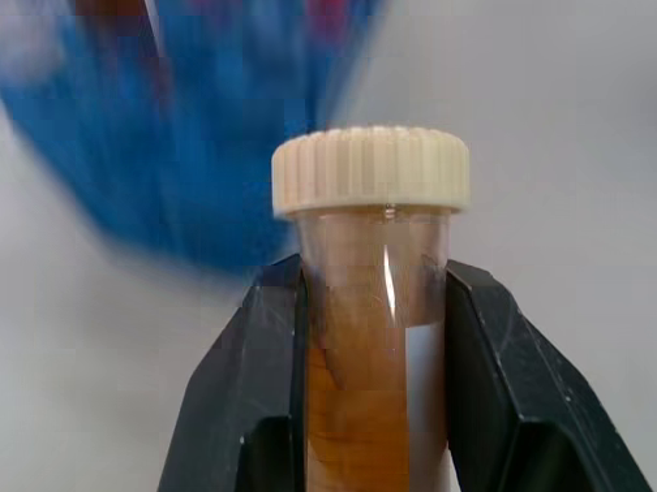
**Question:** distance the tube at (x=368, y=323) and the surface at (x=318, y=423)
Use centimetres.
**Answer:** 1.9

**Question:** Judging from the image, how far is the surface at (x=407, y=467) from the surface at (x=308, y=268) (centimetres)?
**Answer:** 3.5

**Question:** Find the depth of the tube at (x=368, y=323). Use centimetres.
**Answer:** 7.9

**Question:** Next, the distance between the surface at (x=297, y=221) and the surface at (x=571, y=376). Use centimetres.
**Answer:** 4.7

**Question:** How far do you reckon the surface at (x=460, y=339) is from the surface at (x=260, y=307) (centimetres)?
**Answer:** 3.0

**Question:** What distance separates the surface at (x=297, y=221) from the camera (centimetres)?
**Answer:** 8.7

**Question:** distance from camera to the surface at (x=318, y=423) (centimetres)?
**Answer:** 8.2

